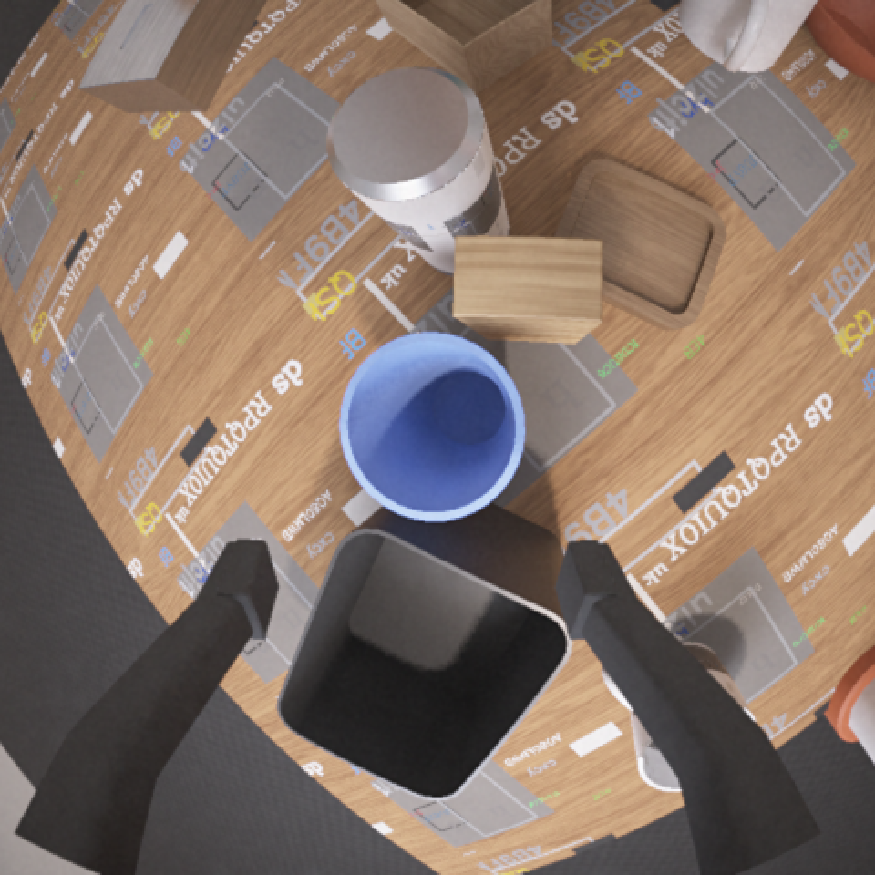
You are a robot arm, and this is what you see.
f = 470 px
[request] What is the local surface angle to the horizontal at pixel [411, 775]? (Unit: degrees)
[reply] About 90°
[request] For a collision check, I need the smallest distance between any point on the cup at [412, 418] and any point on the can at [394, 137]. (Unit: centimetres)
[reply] About 4 cm
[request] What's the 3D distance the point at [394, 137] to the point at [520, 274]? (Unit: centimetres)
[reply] About 6 cm
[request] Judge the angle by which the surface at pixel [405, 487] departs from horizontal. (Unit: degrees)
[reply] About 84°
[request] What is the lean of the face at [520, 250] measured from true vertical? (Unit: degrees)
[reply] About 90°
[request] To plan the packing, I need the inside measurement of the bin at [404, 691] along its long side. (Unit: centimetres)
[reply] About 13 cm
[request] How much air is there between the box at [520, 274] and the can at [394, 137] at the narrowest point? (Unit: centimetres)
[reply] About 1 cm
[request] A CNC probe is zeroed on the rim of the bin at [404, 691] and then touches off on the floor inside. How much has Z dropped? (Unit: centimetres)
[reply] About 10 cm
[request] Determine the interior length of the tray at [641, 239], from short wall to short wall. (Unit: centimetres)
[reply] About 7 cm
